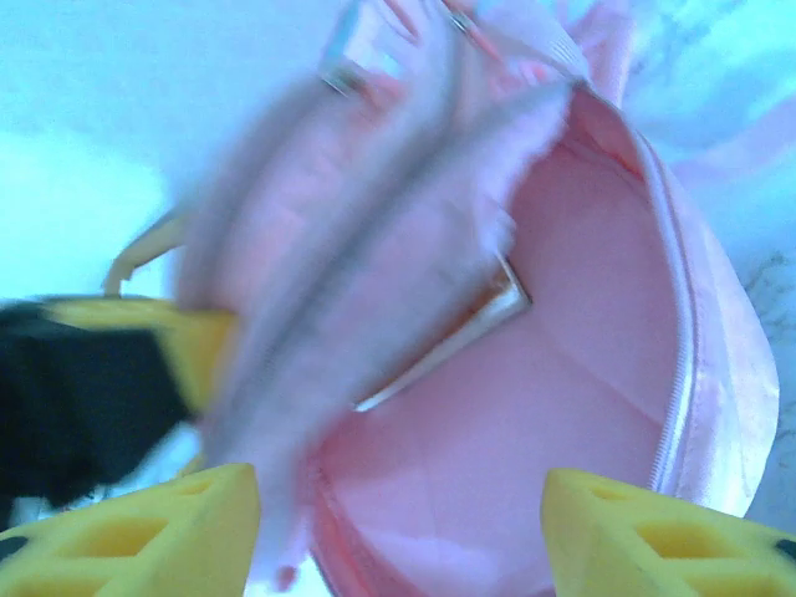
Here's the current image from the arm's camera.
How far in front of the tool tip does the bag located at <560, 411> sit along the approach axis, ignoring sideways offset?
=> around 6.0 inches
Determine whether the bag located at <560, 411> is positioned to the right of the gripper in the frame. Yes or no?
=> yes
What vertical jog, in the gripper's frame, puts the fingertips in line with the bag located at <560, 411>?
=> 3.8 inches down
